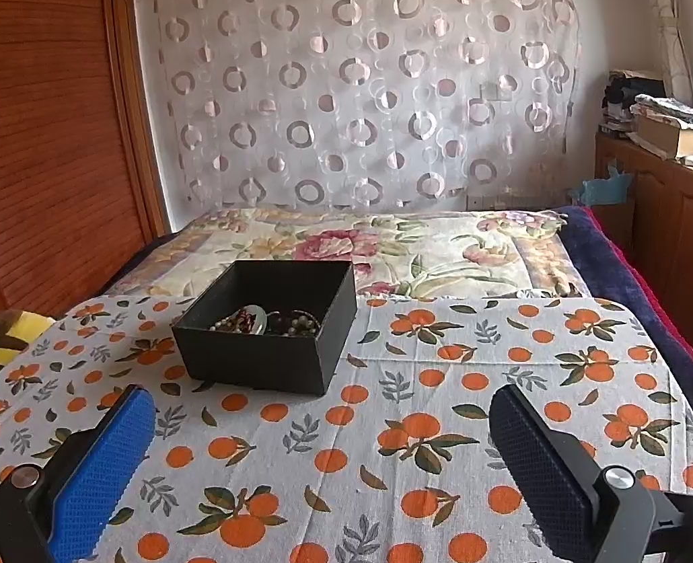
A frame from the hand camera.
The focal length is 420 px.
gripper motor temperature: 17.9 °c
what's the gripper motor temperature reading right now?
17.9 °c
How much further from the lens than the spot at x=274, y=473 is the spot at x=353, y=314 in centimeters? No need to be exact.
roughly 15 centimetres
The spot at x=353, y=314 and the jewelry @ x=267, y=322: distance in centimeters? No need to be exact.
roughly 8 centimetres
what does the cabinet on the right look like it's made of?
wood, by the look of it
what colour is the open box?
the open box is black.
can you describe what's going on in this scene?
an open box with some beaded items inside sits on a cloth printed with oranges and leaves. behind it there's a floral cover and a pale curtain or hanging with a circle pattern. two gripper fingers reach in from the bottom, and there's a cabinet with things piled on it to the right.
